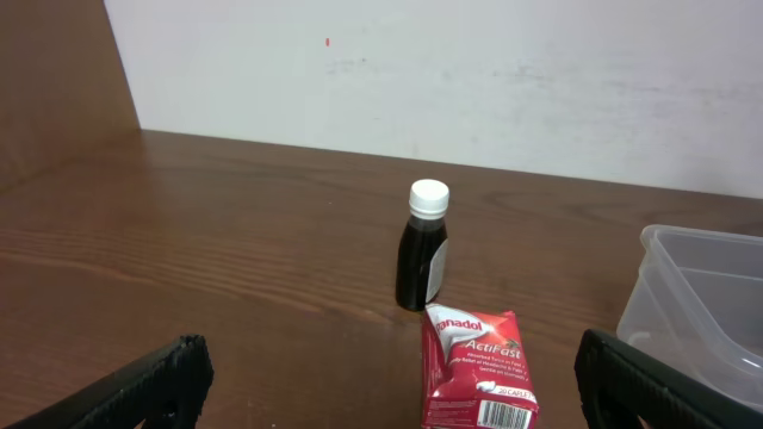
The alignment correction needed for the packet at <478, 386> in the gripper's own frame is 5.9 cm to the right and 12.7 cm down.
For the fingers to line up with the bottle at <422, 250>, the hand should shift 3.1 cm to the right.
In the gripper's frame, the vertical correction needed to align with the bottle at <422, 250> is 9.0 cm down.
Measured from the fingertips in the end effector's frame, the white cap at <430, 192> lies 3.6 cm to the right, 4.2 cm down and 20.2 cm forward.
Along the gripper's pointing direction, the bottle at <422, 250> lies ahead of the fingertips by 19.6 cm.
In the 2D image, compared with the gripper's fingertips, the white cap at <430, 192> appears higher.
